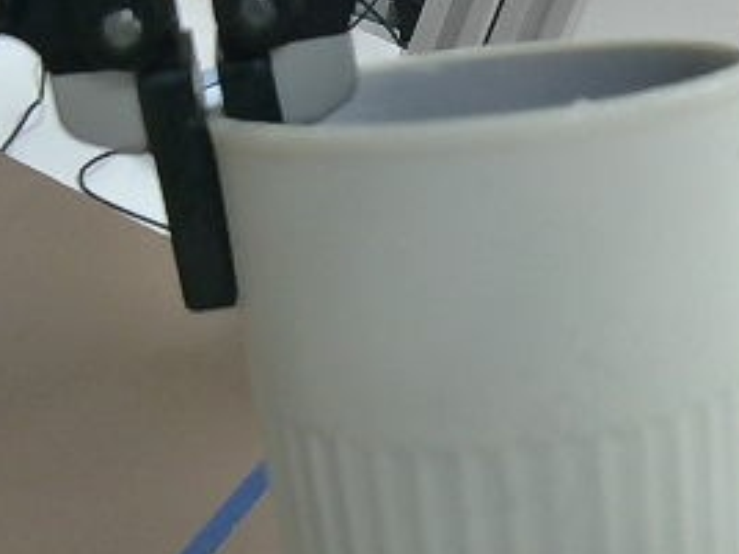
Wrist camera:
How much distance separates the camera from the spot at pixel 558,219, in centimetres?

13.0 cm

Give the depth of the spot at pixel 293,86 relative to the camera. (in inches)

5.8 in

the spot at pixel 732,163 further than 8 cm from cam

yep

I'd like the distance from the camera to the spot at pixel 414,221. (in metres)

0.131 m

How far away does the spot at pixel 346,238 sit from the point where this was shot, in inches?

5.3 in

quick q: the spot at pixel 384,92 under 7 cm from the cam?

nope

